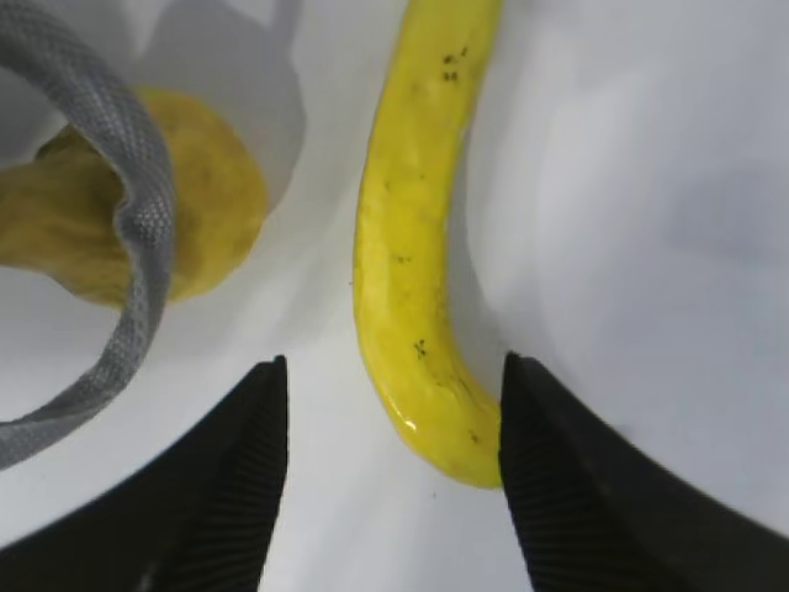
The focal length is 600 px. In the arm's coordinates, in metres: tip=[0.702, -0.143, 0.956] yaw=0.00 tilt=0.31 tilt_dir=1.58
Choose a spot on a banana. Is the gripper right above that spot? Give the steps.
Banana: pixel (419, 260)
Where the gripper would land: (387, 310)
Error right in the image ≈ 0.012 m
Error up in the image ≈ 0.018 m
Image right, in the arm's axes = (cos(yaw), sin(yaw)) = (cos(0.00), sin(0.00)) = (1.000, 0.000)
Image up, in the arm's axes = (-sin(yaw), cos(yaw)) = (0.000, 1.000)
Move = error right * image right + error up * image up = 0.012 * (1.000, 0.000) + 0.018 * (0.000, 1.000) = (0.012, 0.018) m
Target = tip + move = (0.702, -0.143) + (0.012, 0.018) = (0.714, -0.125) m
Length of the move = sqrt(0.012^2 + 0.018^2) = 0.022 m
Lined up (within 0.02 m)? 0.022 >= 0.02, so no
